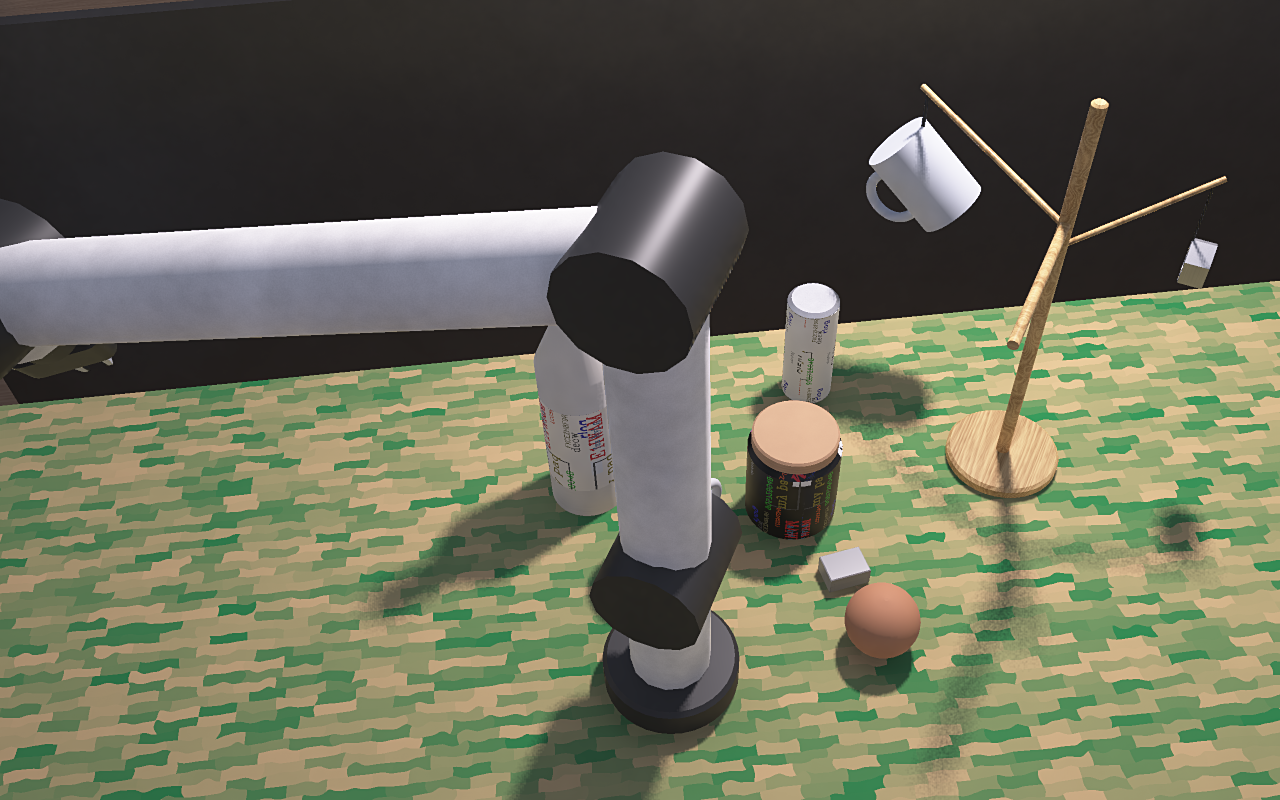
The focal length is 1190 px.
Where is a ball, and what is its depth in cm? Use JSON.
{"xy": [882, 620], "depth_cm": 103.2}
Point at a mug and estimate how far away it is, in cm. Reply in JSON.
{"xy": [921, 177], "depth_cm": 111.4}
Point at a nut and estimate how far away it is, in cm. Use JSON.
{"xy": [1197, 263], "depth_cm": 101.9}
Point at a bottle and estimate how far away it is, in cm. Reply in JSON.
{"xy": [574, 425], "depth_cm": 109.9}
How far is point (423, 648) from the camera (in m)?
1.101
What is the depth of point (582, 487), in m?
1.165
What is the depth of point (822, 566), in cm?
112.7
